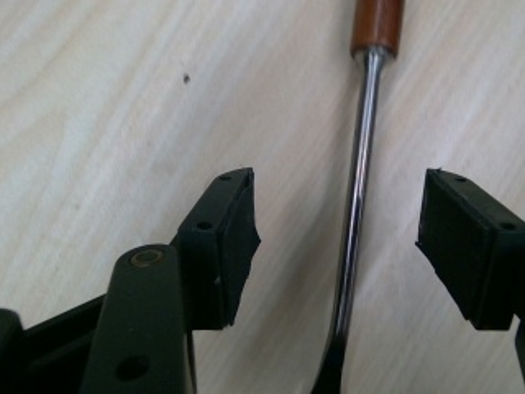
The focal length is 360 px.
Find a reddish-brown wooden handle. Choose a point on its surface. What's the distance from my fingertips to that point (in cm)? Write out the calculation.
Where the fingertips would meet: pixel (346, 203), depth ~ 11.2 cm
Reddish-brown wooden handle: pixel (378, 25), depth ~ 12.2 cm
Forward = object depth - fingertip depth = 12.2 - 11.2 = 1.0 cm
Right of the fingertips ~ 1.2 cm
Down from the fingertips ~ -6.1 cm
Total distance = sqrt(forward**2 + right**2 + down**2) = sqrt(1.0**2 + 1.2**2 + (-6.1)**2) = 6.3 cm
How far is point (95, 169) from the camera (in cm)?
13.0
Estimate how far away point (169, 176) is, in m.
0.133
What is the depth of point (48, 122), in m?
0.129
